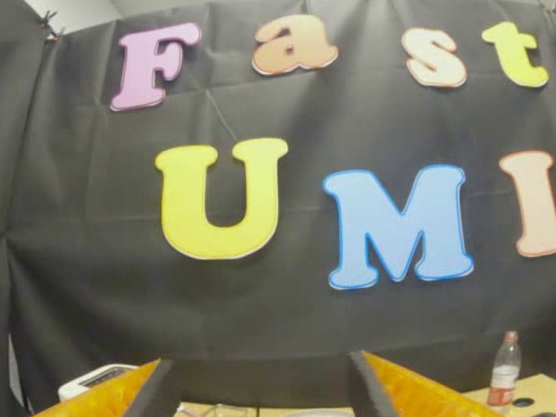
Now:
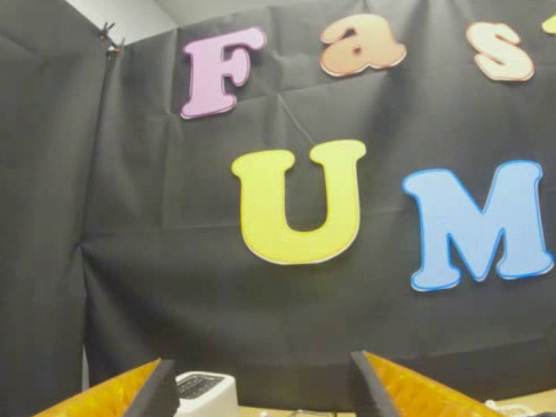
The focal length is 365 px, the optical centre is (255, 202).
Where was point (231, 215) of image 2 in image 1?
[153, 208]
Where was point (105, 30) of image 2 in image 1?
[46, 18]
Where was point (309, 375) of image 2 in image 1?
[228, 369]
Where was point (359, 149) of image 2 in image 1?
[282, 147]
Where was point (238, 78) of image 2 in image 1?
[169, 72]
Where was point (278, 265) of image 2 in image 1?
[197, 260]
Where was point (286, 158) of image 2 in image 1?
[209, 153]
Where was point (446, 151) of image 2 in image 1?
[369, 153]
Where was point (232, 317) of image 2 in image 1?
[152, 310]
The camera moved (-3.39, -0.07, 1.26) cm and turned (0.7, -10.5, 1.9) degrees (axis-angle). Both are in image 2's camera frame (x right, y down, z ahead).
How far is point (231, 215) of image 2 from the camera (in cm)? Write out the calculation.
Same point in image 1: (153, 208)
Lens distortion: small
Without the rotation = (153, 208) rotated by (-0.7, 10.5, -1.9) degrees = (223, 214)
Shift in x = 223 - 231 = -8 px, too small to triangulate
Estimated depth: about 98.5 cm
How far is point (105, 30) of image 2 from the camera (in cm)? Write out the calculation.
Same point in image 1: (46, 18)
Lens distortion: too large to triangulate
Estimated depth: about 133.3 cm
